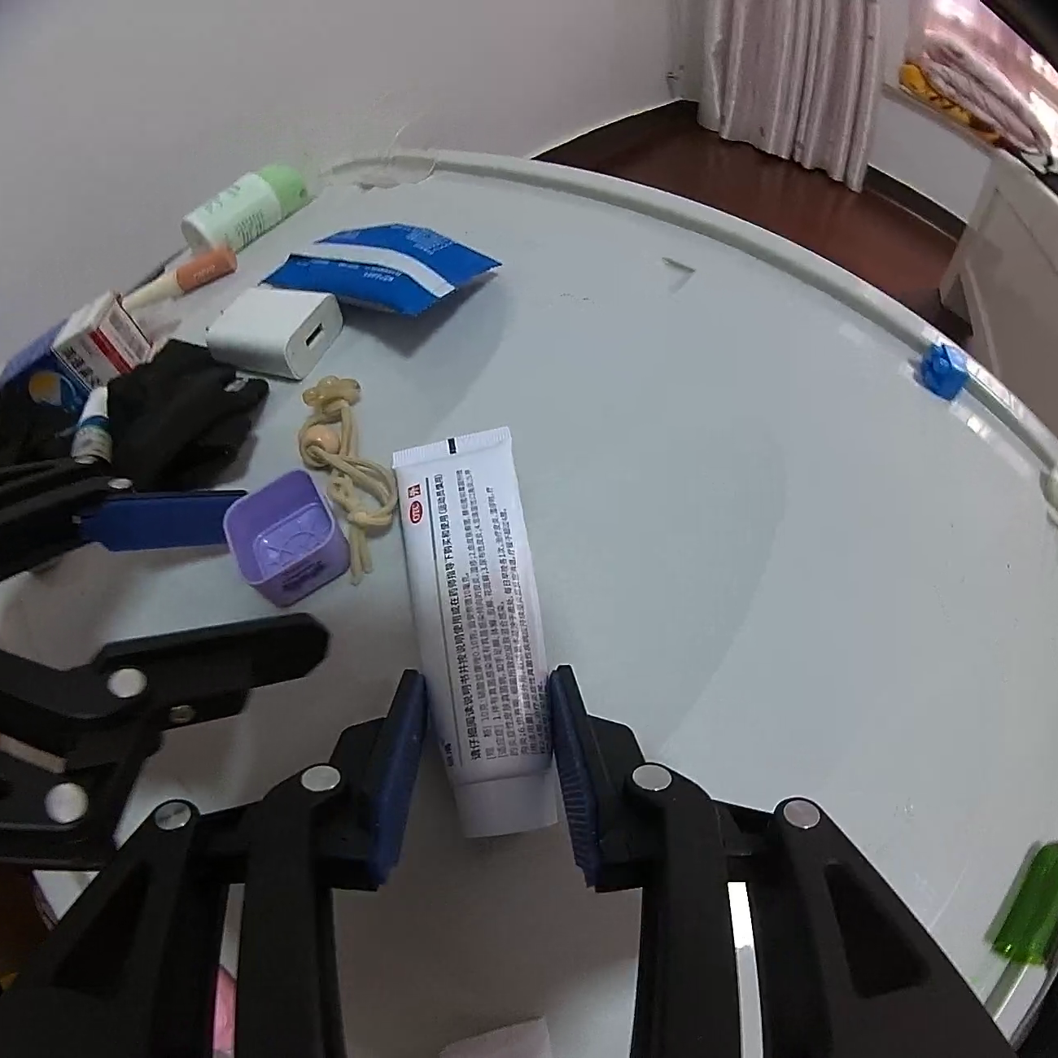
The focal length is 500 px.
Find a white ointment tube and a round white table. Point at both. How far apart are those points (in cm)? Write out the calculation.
White ointment tube: pixel (477, 619), depth ≈ 12.0 cm
Round white table: pixel (770, 424), depth ≈ 15.1 cm
Offset in the image plane ≈ 11.9 cm
Depth offset = 15.1 - 12.0 = 3.1 cm
Total distance = √(offset in the image plane² + depth offset²) = √(11.9² + 3.1²) = 12.3 cm
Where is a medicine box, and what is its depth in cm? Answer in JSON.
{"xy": [94, 351], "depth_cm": 17.4}
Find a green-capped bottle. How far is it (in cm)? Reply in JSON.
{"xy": [245, 208], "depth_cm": 22.9}
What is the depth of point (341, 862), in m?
0.064
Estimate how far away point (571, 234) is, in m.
0.209
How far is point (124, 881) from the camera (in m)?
0.046
